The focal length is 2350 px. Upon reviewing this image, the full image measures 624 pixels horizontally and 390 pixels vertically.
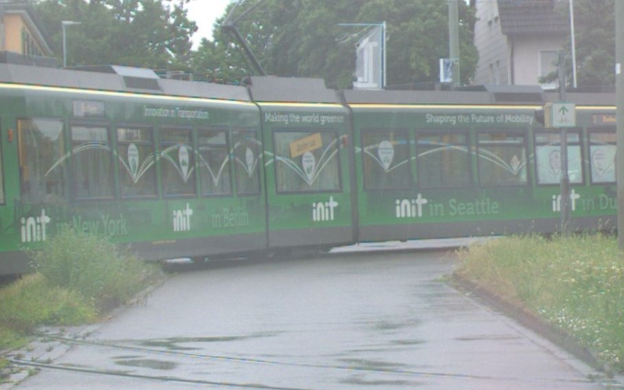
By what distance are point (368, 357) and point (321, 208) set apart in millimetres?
25663

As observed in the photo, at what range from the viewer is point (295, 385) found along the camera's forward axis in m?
16.9

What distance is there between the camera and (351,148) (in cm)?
4608

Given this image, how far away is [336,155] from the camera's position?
45585 millimetres

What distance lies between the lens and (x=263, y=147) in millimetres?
42683

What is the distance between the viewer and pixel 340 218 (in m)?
45.6

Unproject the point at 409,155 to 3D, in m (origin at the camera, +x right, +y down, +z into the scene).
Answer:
(1.98, -0.79, 47.36)

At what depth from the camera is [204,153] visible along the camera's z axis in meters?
40.1

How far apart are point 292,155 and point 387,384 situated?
1097 inches

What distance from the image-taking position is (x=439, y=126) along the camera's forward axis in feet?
157

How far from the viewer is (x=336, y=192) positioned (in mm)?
45444

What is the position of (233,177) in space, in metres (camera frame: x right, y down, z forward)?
(-1.36, -0.31, 40.81)

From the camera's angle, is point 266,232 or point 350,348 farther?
point 266,232

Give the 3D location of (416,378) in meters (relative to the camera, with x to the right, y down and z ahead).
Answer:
(0.77, 1.34, 17.29)

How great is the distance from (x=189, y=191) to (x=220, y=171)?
1.52 m

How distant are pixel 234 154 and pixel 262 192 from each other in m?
1.58

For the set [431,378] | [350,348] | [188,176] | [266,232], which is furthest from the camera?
[266,232]

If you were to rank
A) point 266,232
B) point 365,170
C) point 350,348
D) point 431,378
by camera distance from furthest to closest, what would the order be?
point 365,170 > point 266,232 > point 350,348 > point 431,378

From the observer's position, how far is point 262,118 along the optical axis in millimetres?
42887

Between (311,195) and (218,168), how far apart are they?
4467mm

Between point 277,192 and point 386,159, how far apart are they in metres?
4.12

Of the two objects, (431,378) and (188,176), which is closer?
(431,378)

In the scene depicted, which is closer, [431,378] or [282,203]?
[431,378]
